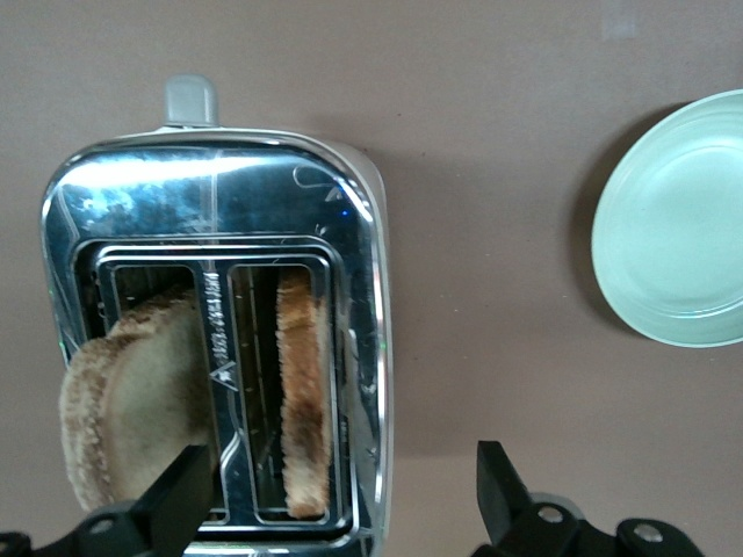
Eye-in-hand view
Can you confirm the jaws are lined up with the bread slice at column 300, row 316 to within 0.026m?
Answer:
No
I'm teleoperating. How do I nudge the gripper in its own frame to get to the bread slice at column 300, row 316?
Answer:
Left by 0.023m, then up by 0.045m, then forward by 0.038m
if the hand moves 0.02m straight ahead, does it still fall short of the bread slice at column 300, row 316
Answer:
Yes
